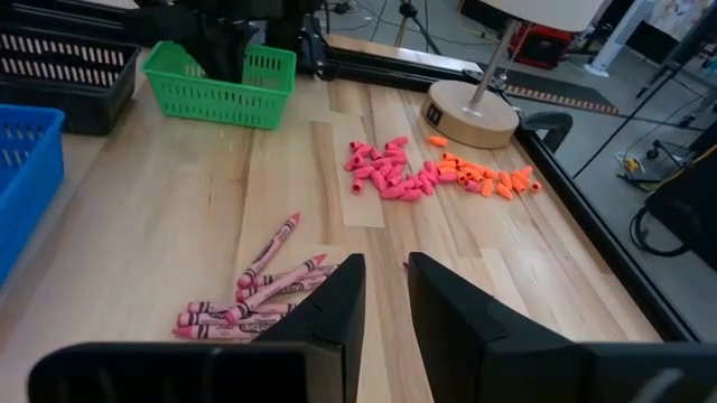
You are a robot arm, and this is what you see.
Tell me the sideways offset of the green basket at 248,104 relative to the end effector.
129 mm left

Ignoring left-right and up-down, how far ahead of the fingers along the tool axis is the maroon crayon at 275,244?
178 mm

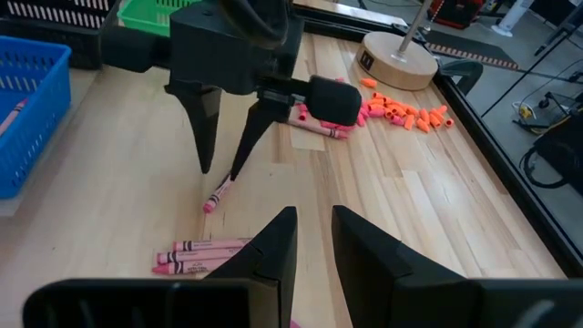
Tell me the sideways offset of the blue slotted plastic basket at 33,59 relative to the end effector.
257 mm left

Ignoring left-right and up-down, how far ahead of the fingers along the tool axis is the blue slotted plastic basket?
202 mm

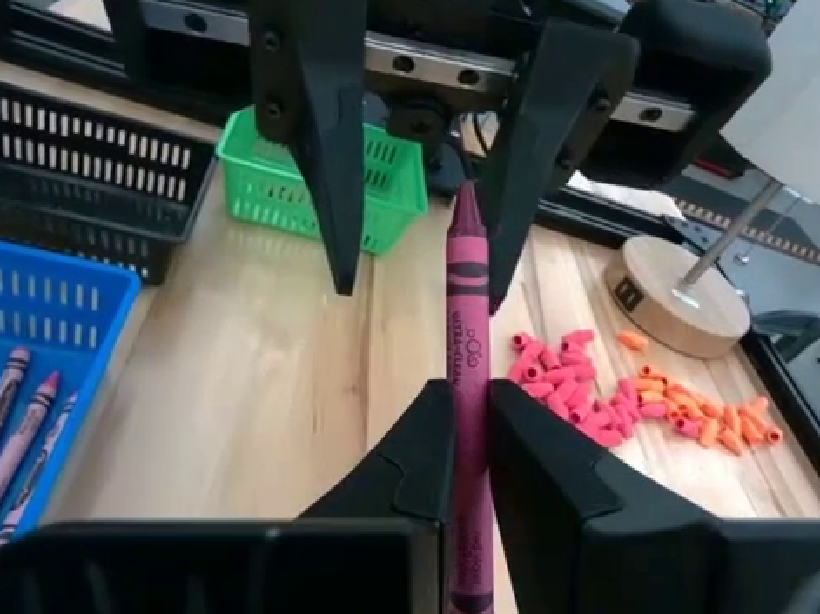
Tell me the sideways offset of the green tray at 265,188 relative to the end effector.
125 mm left

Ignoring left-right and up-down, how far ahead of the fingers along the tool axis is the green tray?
310 mm

